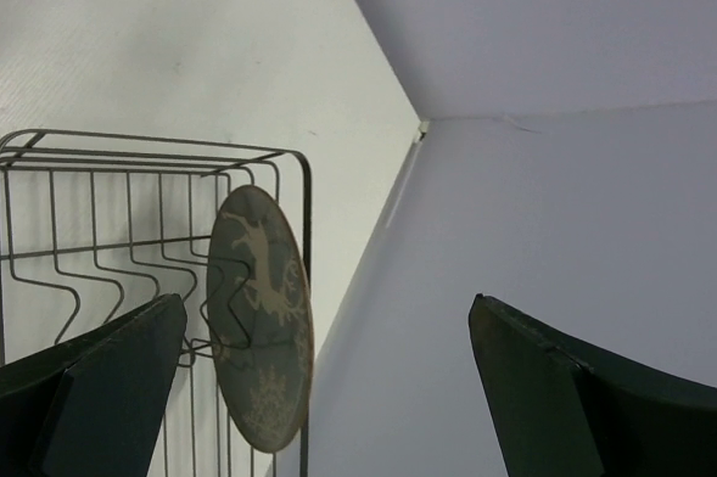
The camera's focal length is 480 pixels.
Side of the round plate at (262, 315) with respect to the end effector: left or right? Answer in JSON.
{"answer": "left"}
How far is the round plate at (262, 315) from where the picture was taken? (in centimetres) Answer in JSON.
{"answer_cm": 36.9}
